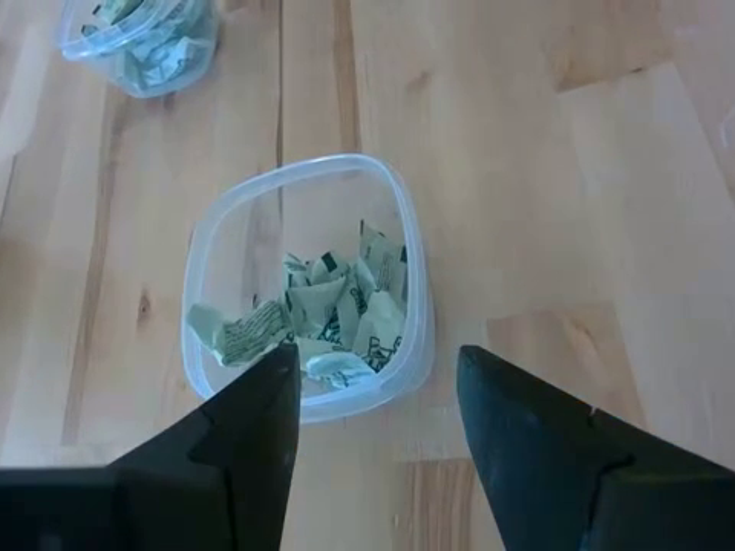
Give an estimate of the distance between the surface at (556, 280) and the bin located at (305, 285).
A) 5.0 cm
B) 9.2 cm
B)
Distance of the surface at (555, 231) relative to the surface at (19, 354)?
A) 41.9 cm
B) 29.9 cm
B)
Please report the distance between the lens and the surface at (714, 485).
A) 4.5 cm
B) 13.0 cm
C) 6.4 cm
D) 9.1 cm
A)
